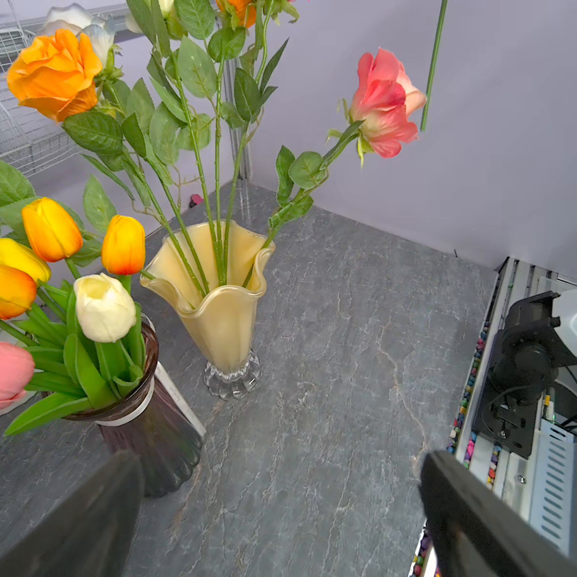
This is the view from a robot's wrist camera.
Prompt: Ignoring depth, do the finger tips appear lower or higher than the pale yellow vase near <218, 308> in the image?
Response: lower

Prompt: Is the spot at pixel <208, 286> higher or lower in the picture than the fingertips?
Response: higher

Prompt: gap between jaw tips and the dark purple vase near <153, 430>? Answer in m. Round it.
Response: about 0.29 m

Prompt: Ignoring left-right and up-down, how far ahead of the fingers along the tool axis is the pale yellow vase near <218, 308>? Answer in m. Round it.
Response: about 0.23 m

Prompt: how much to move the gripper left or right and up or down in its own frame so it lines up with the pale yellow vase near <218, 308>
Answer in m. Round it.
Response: left: 0.06 m / down: 0.09 m

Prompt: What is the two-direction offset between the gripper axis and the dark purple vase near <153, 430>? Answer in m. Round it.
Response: left: 0.13 m / down: 0.19 m

